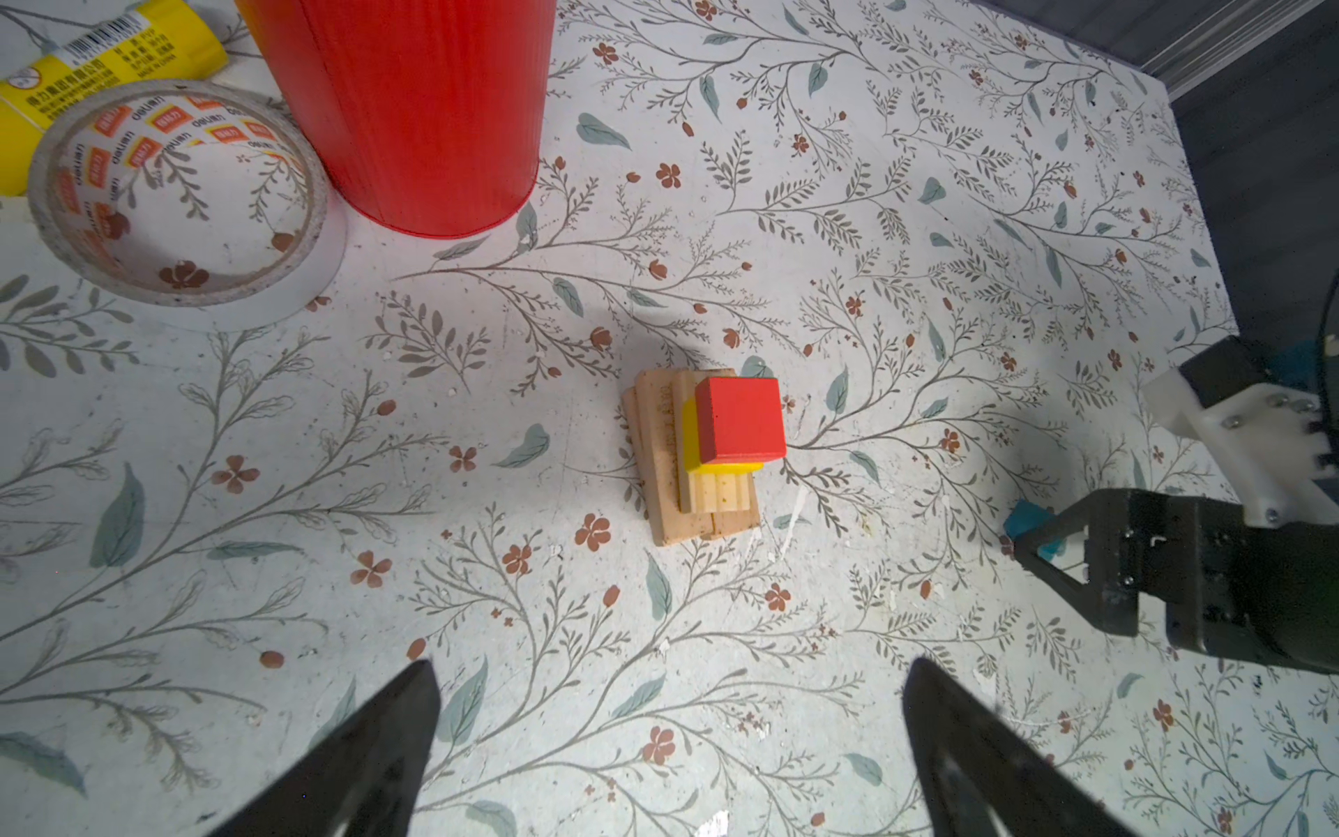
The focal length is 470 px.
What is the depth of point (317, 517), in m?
0.194
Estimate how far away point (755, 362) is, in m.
0.280
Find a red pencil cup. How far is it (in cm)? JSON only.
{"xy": [411, 82], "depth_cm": 15.6}
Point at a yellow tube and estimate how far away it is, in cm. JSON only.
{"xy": [155, 42], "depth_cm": 19.0}
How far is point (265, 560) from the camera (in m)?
0.186
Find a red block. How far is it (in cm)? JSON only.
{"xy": [741, 428], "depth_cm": 17.9}
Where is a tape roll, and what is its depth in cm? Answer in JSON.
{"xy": [188, 207], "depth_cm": 20.2}
